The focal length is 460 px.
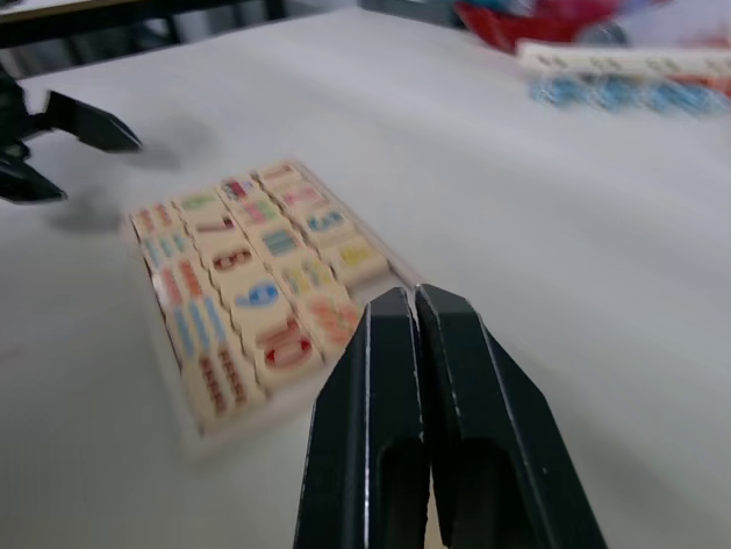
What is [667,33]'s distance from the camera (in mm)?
385

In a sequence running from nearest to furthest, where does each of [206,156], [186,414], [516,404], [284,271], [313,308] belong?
[516,404] → [186,414] → [313,308] → [284,271] → [206,156]

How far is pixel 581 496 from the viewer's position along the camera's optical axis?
5.5 cm

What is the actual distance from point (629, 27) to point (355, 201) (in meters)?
0.297

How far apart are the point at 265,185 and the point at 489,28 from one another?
359 millimetres

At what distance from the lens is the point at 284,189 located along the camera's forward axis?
304 mm

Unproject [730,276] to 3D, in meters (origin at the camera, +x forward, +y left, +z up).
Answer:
(0.216, -0.178, -0.001)

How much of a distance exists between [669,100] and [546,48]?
4.22 inches

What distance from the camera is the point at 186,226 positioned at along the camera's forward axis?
280mm

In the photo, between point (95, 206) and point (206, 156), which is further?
point (206, 156)

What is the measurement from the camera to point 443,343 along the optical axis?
0.071 meters

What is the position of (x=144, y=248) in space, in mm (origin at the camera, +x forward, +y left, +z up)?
(267, 132, 16)

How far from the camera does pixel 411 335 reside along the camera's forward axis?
7.5 centimetres

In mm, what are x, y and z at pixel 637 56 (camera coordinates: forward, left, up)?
(350, -215, 172)

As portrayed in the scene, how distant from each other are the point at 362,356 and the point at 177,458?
0.431 feet

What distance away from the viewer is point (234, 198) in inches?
11.85

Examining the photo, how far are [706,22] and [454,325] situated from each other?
0.486 metres

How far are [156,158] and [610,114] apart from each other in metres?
0.371

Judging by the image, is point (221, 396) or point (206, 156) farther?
point (206, 156)

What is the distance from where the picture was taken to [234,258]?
0.825 ft

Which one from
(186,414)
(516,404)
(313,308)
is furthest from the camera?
(313,308)

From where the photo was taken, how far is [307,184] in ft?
1.000

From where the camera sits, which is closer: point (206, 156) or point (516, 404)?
point (516, 404)
